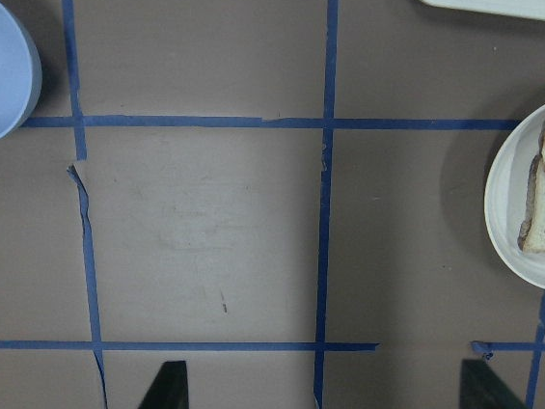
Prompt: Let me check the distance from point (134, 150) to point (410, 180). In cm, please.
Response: ~27.3 cm

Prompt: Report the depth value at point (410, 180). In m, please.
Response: ~0.443 m

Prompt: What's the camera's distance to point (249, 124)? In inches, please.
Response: ~17.0 in

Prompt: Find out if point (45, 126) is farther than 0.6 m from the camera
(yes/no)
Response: No

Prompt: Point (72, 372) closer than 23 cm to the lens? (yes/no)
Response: No

